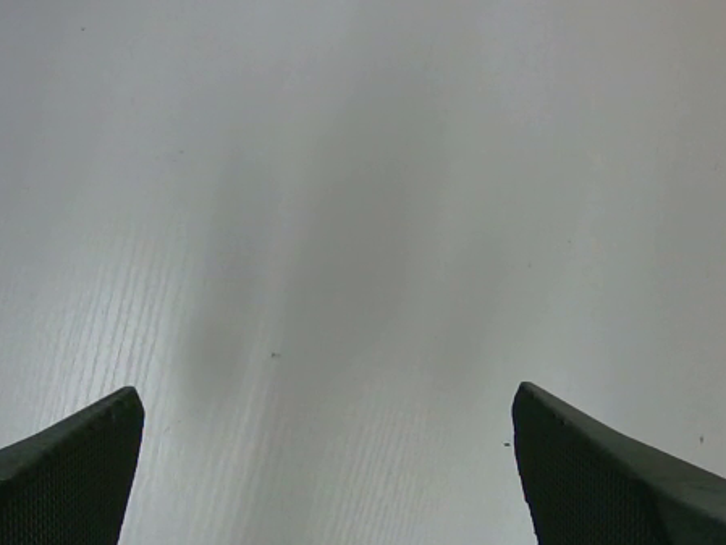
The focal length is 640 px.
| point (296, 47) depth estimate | 32 cm |
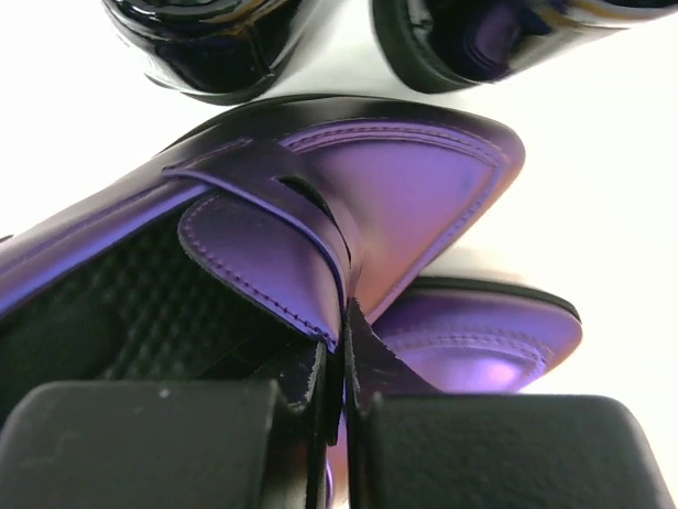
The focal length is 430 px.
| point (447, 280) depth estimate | 23 cm |
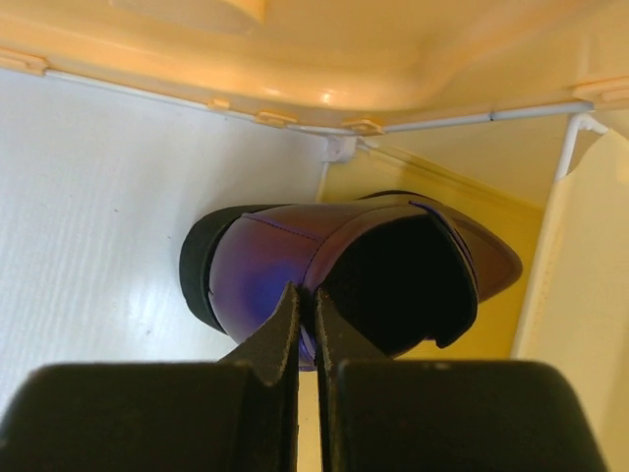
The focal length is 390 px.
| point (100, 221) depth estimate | 20 cm |
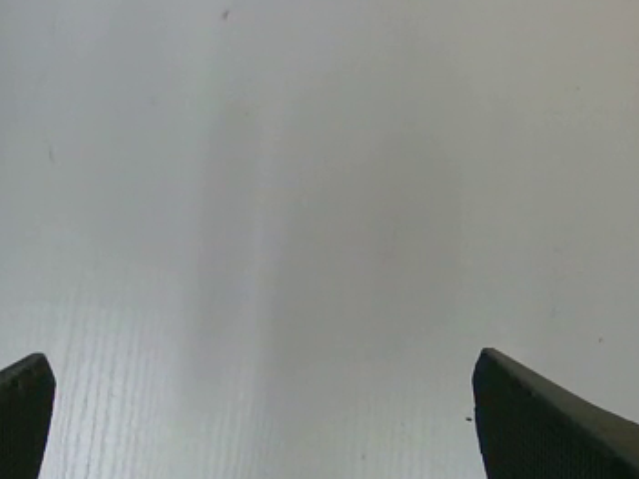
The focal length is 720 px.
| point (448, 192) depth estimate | 38 cm |
